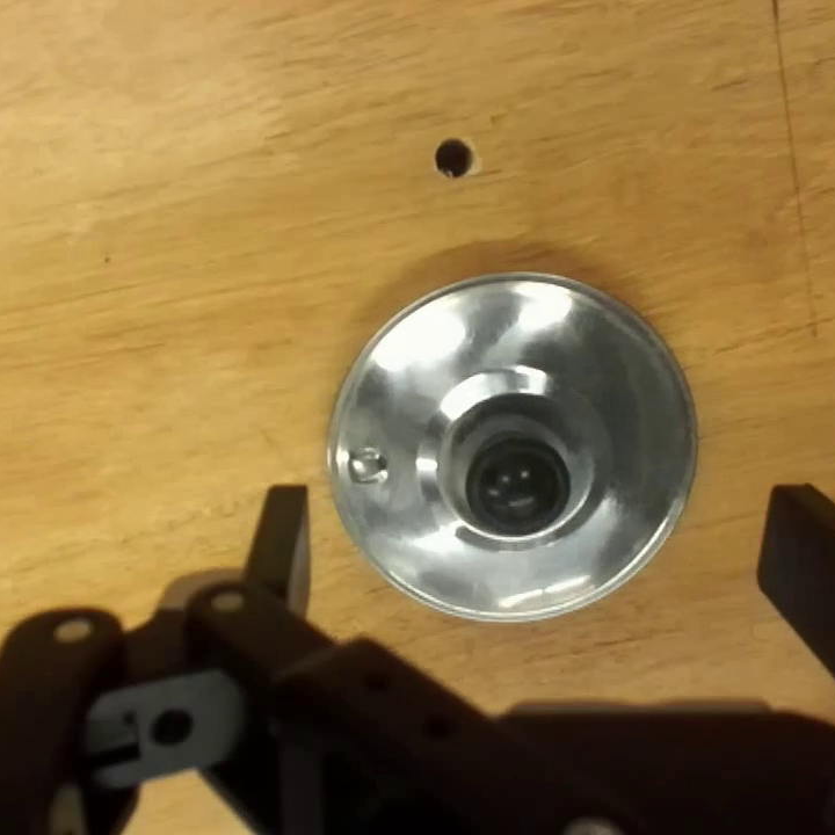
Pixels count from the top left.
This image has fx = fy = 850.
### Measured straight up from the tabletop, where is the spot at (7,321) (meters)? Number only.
0.000

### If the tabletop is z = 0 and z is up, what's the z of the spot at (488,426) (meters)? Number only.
0.018

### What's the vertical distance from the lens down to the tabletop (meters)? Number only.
0.221

